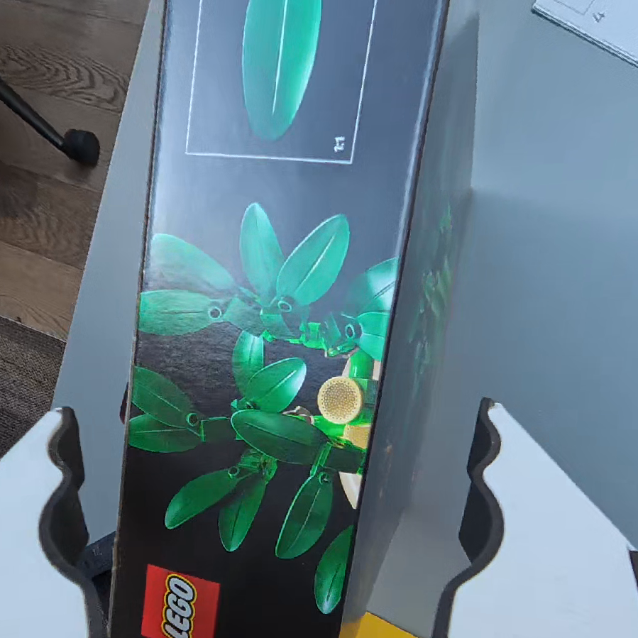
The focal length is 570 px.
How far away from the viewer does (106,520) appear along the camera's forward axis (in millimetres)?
428

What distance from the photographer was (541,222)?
1.201 feet

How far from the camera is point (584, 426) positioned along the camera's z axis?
0.35m

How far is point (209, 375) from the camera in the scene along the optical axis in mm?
128

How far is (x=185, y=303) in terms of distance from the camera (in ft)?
0.43

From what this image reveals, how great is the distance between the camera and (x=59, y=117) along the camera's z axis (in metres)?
1.34

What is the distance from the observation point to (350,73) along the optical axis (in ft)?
0.41

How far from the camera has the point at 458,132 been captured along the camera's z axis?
193 mm

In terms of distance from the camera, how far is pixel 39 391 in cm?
132.1
